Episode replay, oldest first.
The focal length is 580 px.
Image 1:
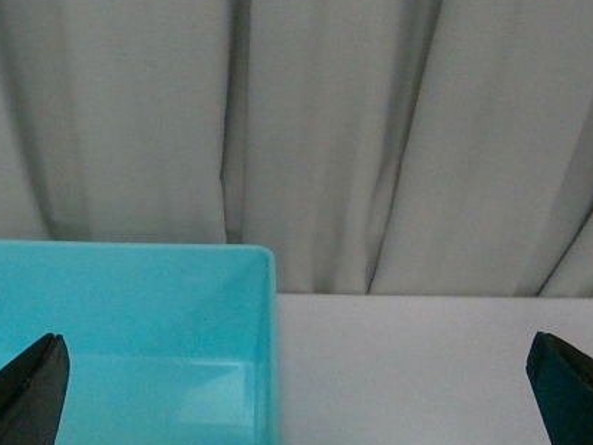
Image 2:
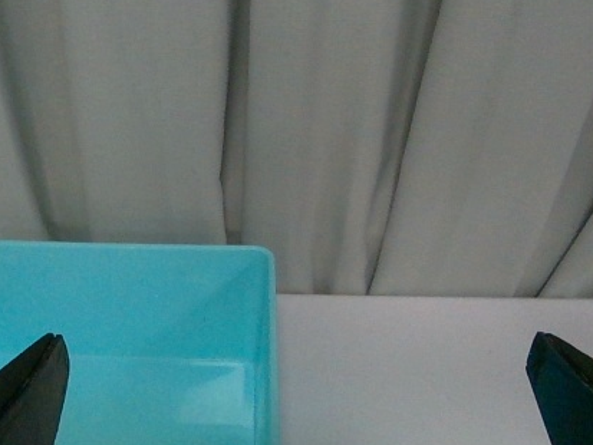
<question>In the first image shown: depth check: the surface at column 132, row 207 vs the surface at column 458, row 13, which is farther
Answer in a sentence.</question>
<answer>Looking at the surface at column 132, row 207 and the surface at column 458, row 13, the one further back is the surface at column 132, row 207.</answer>
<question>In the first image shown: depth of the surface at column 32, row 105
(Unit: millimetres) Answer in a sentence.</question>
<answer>In camera coordinates, the surface at column 32, row 105 has a depth of 395 mm.</answer>
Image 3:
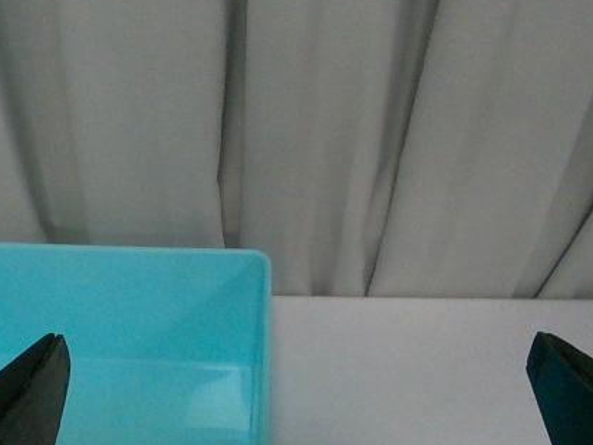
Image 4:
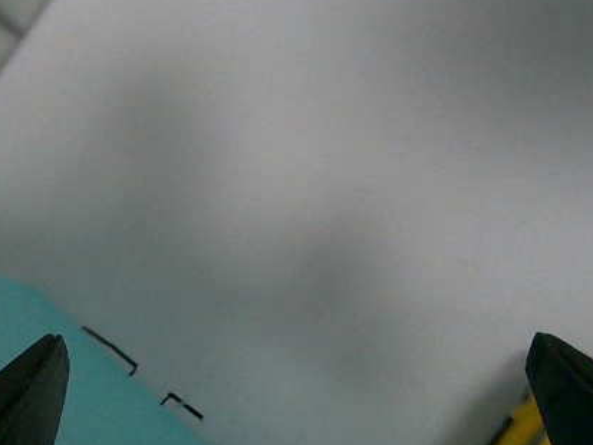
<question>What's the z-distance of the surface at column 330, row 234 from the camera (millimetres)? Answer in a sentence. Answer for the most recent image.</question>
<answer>Seen from the camera, the surface at column 330, row 234 lies at a depth of 258 mm.</answer>
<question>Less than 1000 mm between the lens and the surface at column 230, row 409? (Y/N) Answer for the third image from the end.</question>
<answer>Y</answer>
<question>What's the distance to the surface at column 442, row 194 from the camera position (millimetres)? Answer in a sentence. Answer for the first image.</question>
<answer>The distance between the camera and the surface at column 442, row 194 comes out to 447 mm.</answer>
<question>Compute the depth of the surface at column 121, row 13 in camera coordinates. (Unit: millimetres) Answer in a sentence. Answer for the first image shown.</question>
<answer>The range from the camera to the surface at column 121, row 13 is 344 mm.</answer>
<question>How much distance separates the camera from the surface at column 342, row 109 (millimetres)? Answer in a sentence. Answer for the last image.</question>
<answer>Along the camera's viewing axis, the surface at column 342, row 109 is 269 mm out.</answer>
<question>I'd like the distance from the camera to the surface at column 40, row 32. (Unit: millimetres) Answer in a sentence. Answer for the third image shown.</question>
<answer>The scene depth at the surface at column 40, row 32 is 365 mm.</answer>
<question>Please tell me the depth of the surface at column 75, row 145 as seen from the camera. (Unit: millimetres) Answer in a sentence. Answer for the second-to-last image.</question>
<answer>The range from the camera to the surface at column 75, row 145 is 397 mm.</answer>
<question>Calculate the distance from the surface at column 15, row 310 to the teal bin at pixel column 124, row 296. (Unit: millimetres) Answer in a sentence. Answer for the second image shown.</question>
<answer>The 3D distance between the surface at column 15, row 310 and the teal bin at pixel column 124, row 296 comes to 86 mm.</answer>
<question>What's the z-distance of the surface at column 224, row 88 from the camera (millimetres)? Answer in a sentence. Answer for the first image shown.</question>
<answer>The surface at column 224, row 88 lies at roughly 380 mm from the camera.</answer>
